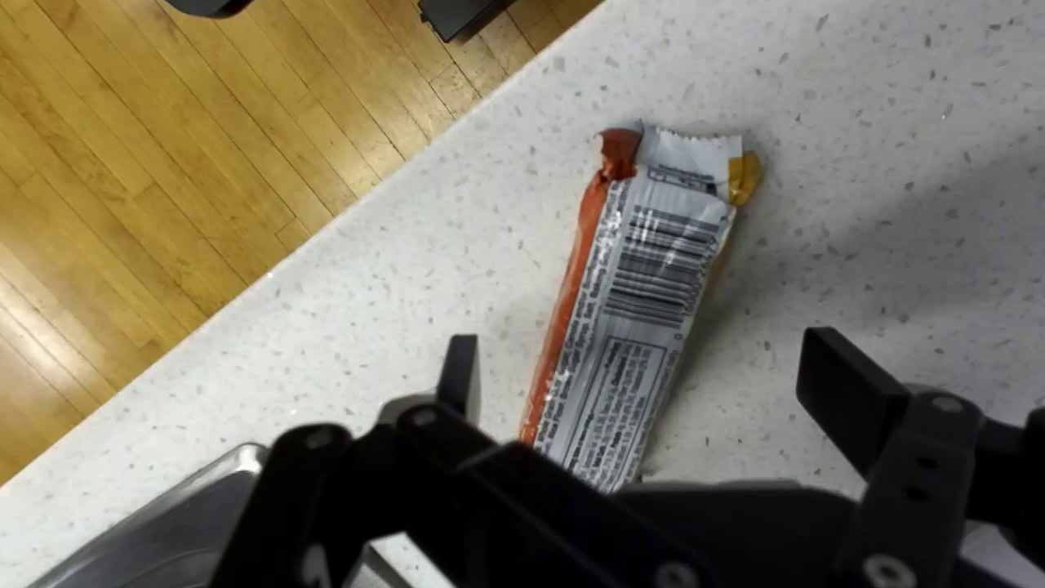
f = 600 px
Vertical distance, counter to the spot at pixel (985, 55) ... 0.0 cm
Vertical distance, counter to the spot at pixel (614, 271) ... 2.6 cm
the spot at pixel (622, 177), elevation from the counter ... 1.7 cm
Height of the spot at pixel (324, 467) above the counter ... 10.4 cm
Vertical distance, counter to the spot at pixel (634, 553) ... 12.4 cm
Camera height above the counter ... 18.4 cm
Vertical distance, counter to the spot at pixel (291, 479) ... 10.8 cm
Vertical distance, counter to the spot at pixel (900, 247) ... 0.0 cm
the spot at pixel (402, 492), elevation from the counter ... 9.4 cm
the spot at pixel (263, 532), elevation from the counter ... 11.9 cm
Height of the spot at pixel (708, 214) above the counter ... 2.4 cm
